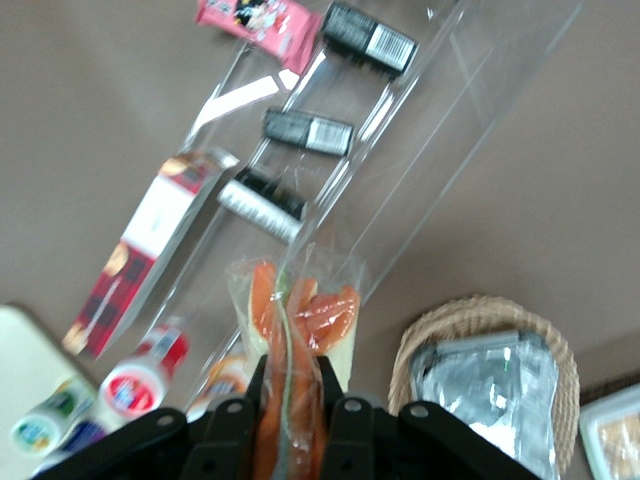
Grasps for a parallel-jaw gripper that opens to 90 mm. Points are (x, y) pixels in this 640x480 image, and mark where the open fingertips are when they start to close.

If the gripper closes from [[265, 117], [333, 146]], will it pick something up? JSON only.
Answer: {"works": false, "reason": "finger_hits_object"}

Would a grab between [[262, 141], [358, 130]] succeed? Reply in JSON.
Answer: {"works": true}

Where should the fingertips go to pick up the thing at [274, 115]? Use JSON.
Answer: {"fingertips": [[303, 163], [314, 105]]}

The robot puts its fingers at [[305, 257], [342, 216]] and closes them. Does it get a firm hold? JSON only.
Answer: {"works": false, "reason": "slips"}

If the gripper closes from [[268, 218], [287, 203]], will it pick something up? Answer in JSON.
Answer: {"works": false, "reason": "too_narrow"}

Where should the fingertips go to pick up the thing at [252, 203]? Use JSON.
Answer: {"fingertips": [[255, 228], [293, 186]]}

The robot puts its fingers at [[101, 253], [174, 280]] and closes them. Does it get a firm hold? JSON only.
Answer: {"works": true}

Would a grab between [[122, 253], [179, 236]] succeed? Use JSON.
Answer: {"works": false, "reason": "too_narrow"}

